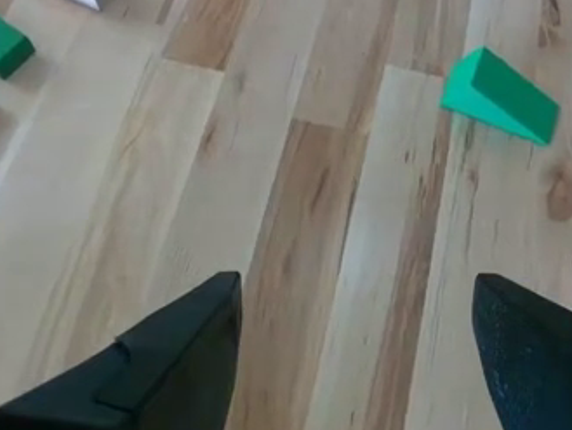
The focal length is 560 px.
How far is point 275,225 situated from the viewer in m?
0.291

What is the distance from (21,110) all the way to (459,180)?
241mm

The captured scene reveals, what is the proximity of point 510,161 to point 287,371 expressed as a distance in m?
0.166

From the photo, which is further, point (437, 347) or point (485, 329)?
point (437, 347)

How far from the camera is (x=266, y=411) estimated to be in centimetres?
25.9

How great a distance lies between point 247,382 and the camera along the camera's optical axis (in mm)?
263

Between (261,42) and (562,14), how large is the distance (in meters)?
0.190

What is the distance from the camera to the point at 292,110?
12.38 inches

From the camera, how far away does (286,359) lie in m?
0.267

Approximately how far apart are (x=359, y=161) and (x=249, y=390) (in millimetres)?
131

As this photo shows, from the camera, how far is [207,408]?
8.2 cm

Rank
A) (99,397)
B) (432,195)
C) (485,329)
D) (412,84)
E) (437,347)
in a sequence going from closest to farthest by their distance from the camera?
1. (99,397)
2. (485,329)
3. (437,347)
4. (432,195)
5. (412,84)

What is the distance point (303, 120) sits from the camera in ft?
1.025

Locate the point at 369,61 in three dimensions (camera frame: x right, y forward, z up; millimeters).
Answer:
(49, 327, 90)

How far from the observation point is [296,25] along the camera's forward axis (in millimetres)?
336

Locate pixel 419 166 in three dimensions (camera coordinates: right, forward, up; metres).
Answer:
(0.073, 0.304, 0.027)

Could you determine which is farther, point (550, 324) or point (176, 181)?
point (176, 181)

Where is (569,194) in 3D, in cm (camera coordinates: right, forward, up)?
(15.5, 29.9, 1.1)

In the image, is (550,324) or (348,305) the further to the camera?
(348,305)

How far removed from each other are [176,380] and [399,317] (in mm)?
219

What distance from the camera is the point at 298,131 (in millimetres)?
310

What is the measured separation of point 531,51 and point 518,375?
0.973 feet

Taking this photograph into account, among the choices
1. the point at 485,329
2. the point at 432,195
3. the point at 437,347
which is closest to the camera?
the point at 485,329
